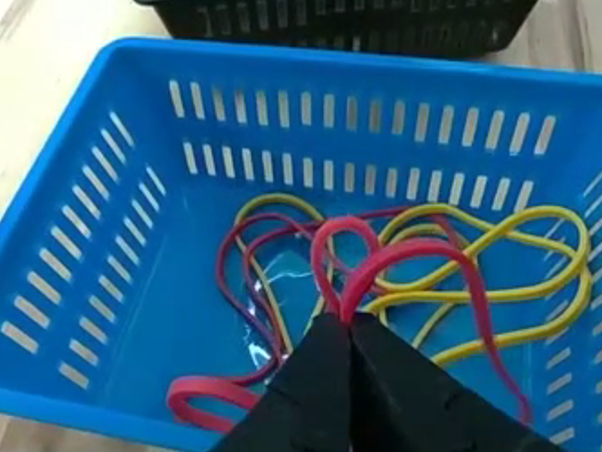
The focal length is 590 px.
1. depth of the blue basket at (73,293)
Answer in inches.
6.3 in
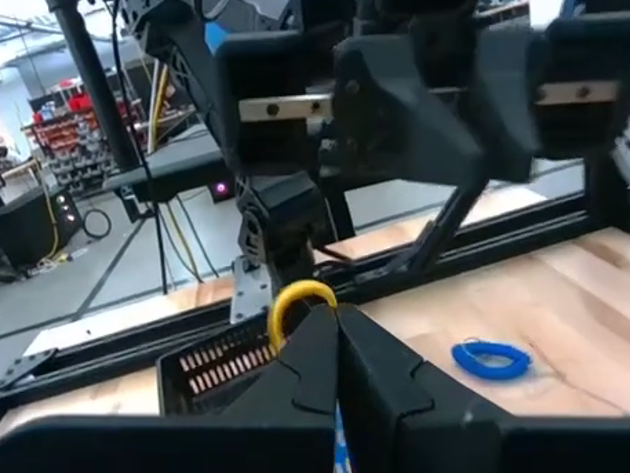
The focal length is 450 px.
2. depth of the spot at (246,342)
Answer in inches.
17.2 in
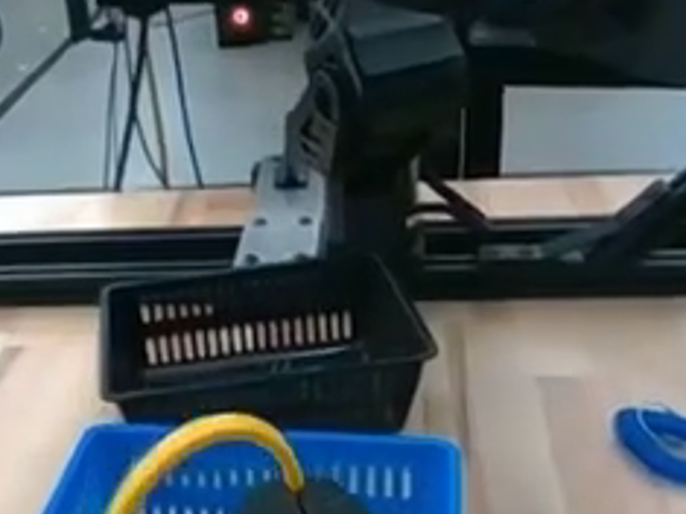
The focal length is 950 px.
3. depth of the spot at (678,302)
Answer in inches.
22.8 in
